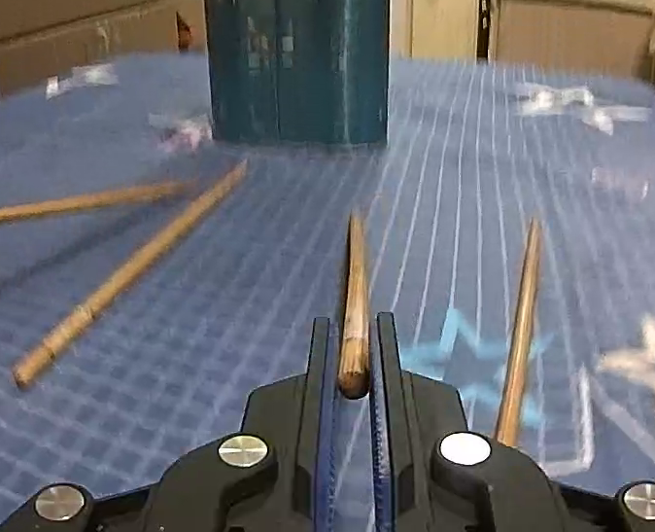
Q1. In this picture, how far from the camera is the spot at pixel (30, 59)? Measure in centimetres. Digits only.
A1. 88.5

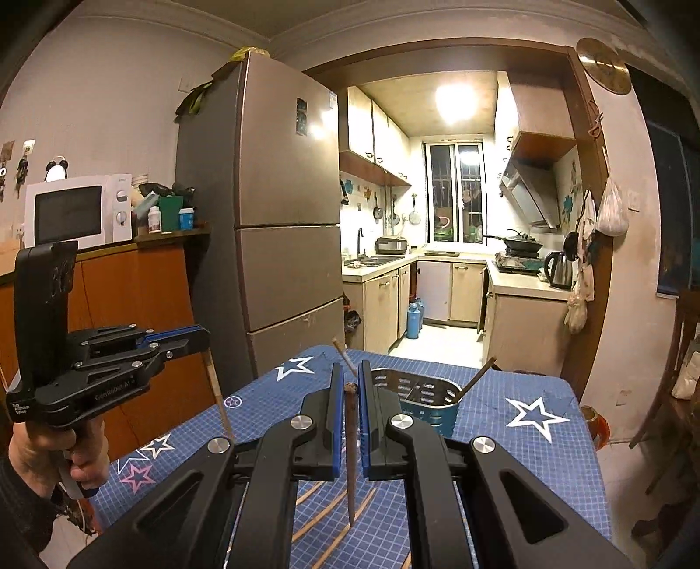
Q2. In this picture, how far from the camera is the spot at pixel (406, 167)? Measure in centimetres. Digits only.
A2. 290.4

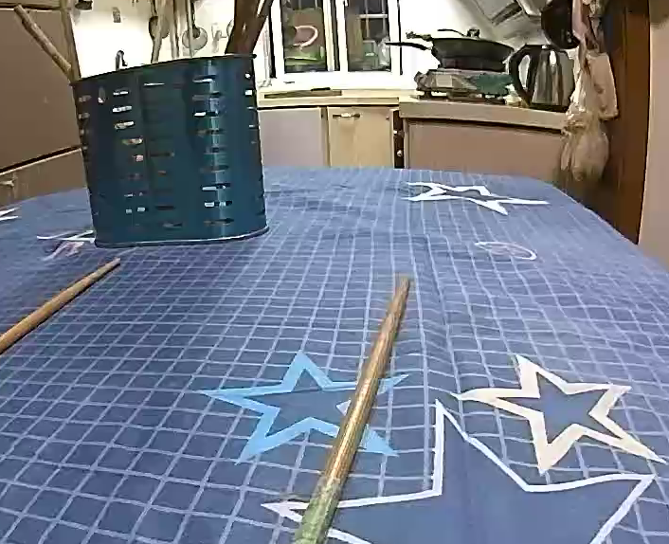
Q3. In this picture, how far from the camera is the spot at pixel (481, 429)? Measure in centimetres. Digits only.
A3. 18.3

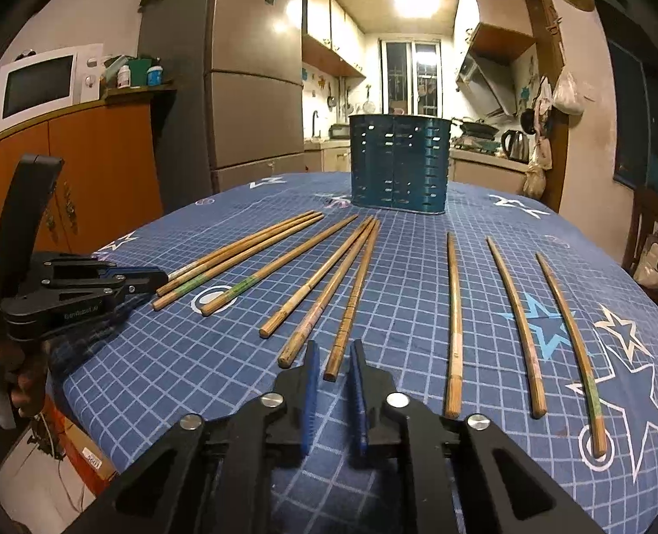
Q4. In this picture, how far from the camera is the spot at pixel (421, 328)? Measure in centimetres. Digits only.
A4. 14.8

